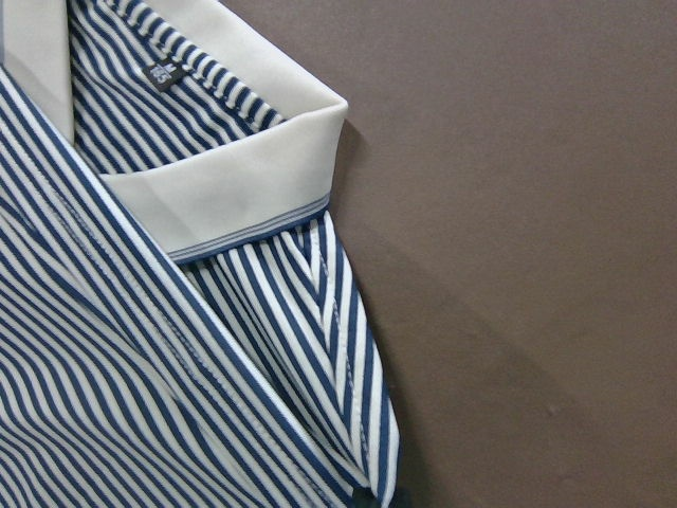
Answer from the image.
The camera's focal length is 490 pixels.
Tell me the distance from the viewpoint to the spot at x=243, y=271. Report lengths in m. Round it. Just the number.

0.19

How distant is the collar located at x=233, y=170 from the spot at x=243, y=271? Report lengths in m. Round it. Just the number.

0.04

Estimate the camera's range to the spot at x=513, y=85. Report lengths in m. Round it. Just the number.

0.18

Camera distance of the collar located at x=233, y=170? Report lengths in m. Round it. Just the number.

0.19

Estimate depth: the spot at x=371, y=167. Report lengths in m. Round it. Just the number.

0.19

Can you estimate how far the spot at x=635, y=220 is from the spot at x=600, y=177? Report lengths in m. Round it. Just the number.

0.02

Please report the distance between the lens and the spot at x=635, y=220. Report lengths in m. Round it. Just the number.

0.17

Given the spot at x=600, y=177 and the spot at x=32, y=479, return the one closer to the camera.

spot at x=600, y=177

